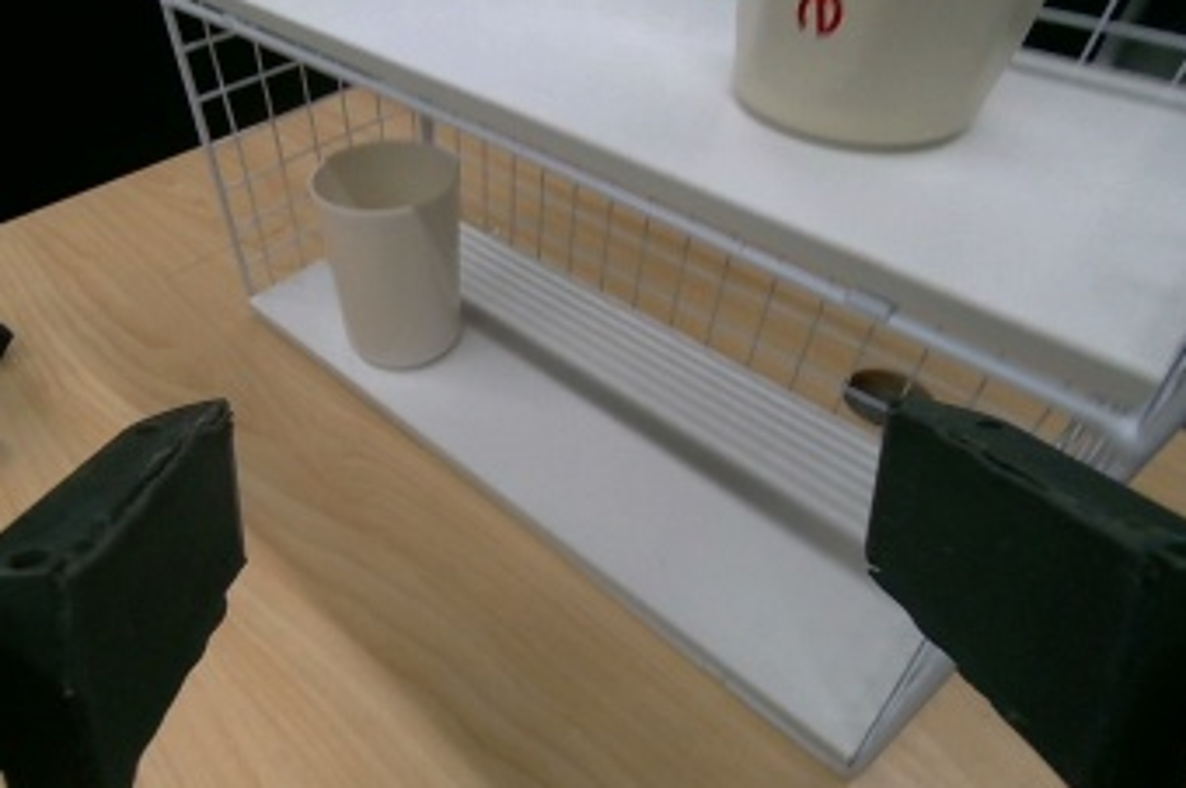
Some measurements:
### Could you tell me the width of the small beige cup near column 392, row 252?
The small beige cup near column 392, row 252 is roughly 2.6in across.

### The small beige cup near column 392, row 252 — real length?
At its longest, the small beige cup near column 392, row 252 measures roughly 4.7in.

